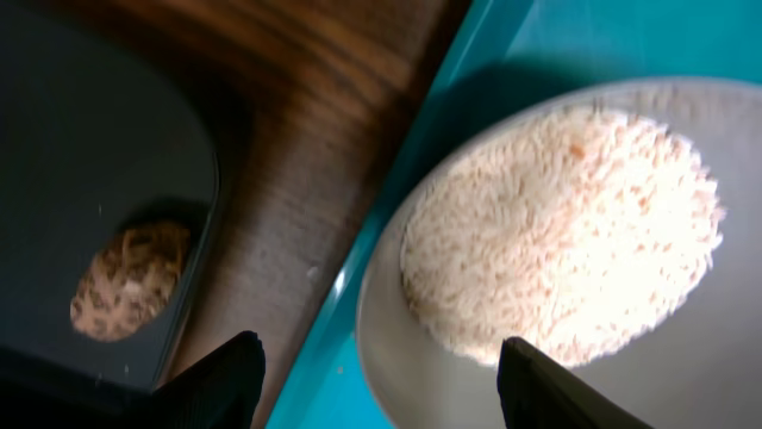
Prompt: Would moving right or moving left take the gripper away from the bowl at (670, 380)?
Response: left

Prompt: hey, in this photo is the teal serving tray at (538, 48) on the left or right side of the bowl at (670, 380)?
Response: left

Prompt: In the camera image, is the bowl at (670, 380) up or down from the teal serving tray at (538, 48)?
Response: down

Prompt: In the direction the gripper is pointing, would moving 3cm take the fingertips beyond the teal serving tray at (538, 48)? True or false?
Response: false

